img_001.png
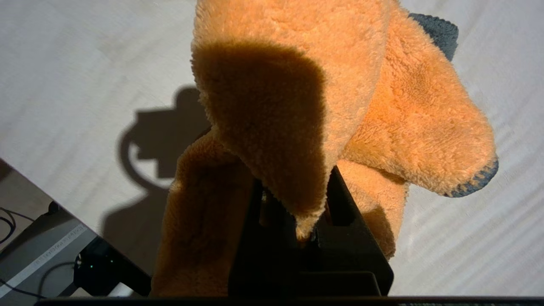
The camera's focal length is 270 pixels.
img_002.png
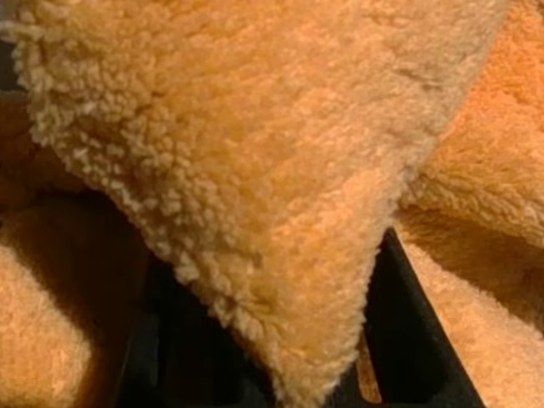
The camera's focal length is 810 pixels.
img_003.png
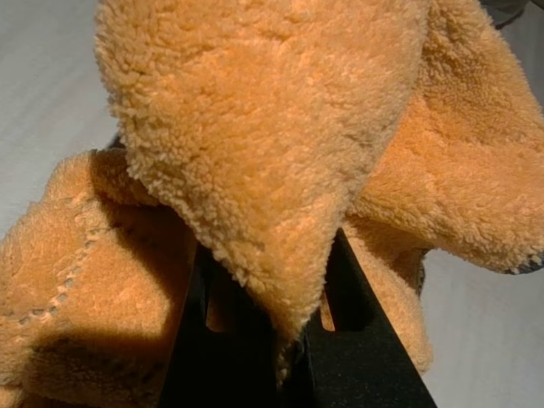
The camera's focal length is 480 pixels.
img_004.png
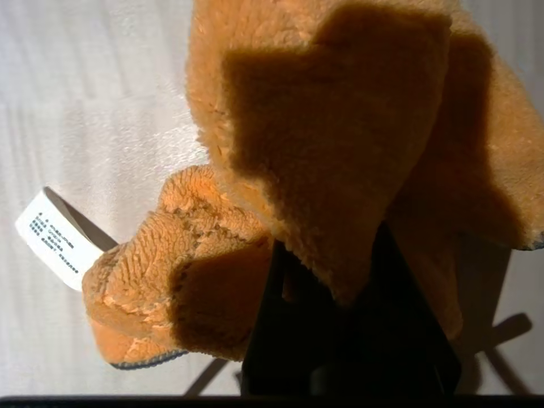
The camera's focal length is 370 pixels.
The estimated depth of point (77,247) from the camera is 6.2 inches.
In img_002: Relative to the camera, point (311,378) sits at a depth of 3.2 inches.
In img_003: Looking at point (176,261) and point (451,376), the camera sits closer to point (176,261).
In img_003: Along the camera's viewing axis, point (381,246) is 4.8 inches out.
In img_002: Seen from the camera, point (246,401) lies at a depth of 3.2 inches.
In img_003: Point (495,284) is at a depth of 7.7 inches.
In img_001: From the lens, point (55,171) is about 8.7 inches away.
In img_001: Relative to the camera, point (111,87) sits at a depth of 8.4 inches.
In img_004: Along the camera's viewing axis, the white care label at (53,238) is 6.2 inches out.
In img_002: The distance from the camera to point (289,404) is 3.2 inches.
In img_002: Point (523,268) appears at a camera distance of 4.7 inches.
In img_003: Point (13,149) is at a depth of 6.1 inches.
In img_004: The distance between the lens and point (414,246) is 4.8 inches.
